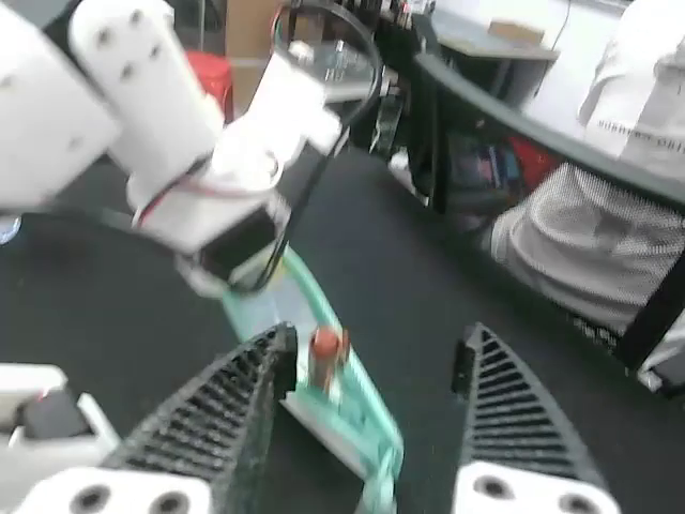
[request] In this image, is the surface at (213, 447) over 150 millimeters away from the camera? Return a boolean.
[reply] false
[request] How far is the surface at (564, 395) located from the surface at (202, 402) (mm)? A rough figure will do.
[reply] approx. 448 millimeters
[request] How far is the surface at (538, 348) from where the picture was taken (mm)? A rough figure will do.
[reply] approx. 502 millimeters
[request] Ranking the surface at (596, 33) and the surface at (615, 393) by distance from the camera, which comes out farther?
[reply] the surface at (596, 33)
